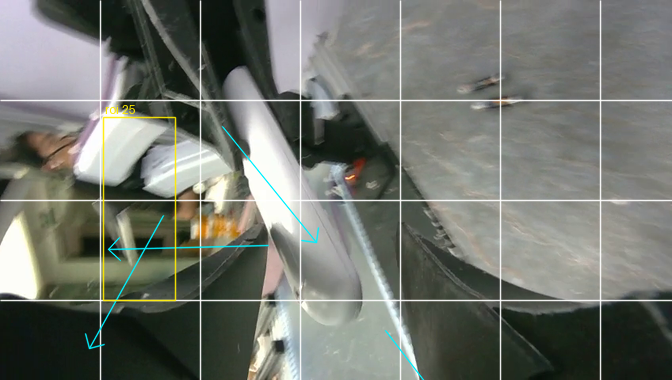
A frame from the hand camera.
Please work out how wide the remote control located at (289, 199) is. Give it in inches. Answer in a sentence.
Width-wise, the remote control located at (289, 199) comes in at 1.0 inches.
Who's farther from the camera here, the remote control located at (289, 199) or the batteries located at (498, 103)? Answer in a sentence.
Between the remote control located at (289, 199) and the batteries located at (498, 103), the greater distance from the camera belongs to the batteries.
